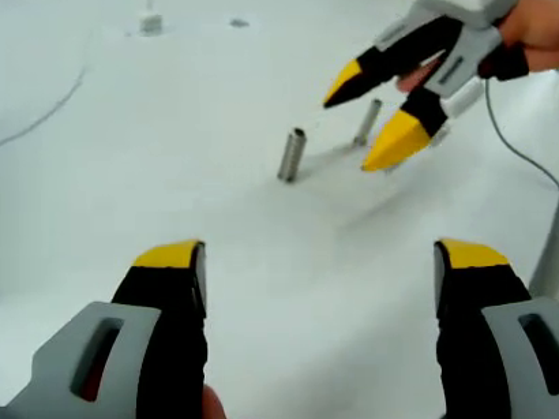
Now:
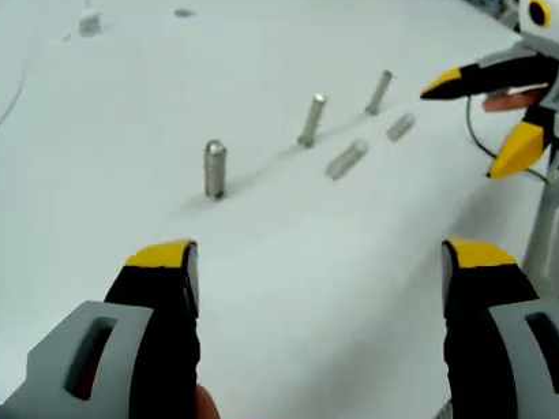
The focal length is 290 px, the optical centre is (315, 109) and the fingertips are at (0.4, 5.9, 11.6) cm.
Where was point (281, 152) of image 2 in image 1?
[340, 148]
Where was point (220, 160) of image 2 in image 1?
[299, 146]
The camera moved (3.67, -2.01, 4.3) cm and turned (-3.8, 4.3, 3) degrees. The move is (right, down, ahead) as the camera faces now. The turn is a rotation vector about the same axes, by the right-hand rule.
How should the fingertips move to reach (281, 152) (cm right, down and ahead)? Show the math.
In image 1: (340, 148)
Lens distortion: small
Corrected for the turn = (340, 148) rotated by (3.8, -4.3, -3) degrees = (320, 128)
Parallax in x = 320 - 281 = 39 px
Pixels from centre = 320 - 315 = 5 px
Depth = (focal length * move right - pixels from centre * move ahead) / parallax = (290 * 3.67 - 5 * 4.3) / 39 = (1064.3 - 21.5) / 39 = 1042.8 / 39 = 26.7 cm
Right of the camera = (x - centre x) * depth / focal length = (281 - 315) * 26.7 / 290 = -3.1 cm
Down from the camera = (y - centre y) * depth / focal length = (152 - 109) * 26.7 / 290 = 4.0 cm
Offset = (right, down, depth) - fingertips = (-3.1, 4.0, 26.7) - (0.4, 5.9, 11.6) = (-3.5, -1.9, 15.1) cm
If I closed now, would that point be between the fingertips? no
